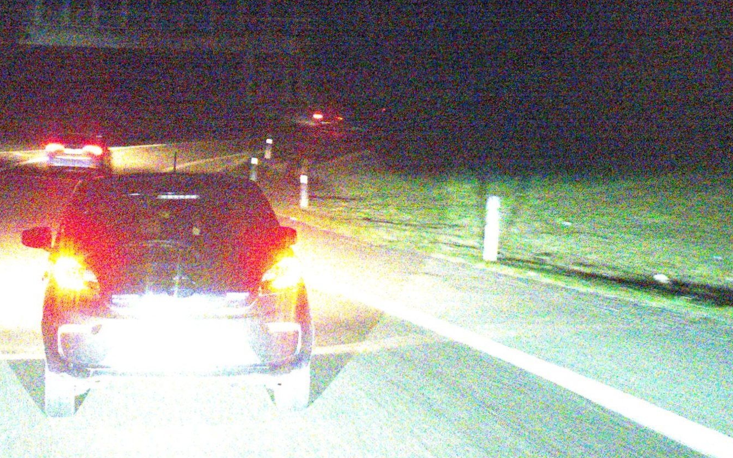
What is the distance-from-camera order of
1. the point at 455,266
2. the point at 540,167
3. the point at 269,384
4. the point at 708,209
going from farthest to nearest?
the point at 540,167 → the point at 708,209 → the point at 455,266 → the point at 269,384

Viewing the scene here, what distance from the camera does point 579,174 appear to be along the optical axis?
50.1 meters

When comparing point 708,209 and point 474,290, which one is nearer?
point 474,290

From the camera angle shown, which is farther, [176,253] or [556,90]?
[556,90]

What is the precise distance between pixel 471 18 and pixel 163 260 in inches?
1585

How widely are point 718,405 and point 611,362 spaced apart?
257 cm

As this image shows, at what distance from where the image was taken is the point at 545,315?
1894 cm

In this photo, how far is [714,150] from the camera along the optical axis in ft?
162

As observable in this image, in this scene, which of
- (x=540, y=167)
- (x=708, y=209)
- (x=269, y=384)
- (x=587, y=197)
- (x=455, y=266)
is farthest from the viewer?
(x=540, y=167)

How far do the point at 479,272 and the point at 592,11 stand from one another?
31622 millimetres

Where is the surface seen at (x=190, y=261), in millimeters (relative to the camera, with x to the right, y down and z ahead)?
(-952, 173, 10176)

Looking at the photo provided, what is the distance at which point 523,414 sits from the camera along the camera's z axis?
11623 mm

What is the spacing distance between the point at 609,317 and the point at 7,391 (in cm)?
808

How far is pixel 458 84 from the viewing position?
51235mm

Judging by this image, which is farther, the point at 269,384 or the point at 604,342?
the point at 604,342

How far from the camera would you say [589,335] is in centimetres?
1686

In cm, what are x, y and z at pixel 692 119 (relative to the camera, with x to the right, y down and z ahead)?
(818, -274, 4746)

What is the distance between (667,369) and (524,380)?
143 cm

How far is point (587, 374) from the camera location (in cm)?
1371

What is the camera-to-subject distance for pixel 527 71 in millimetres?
49322

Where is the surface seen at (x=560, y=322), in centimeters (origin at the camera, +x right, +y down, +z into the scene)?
(187, 89, 1822)

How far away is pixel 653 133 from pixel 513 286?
26.5 m

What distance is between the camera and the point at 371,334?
657 inches
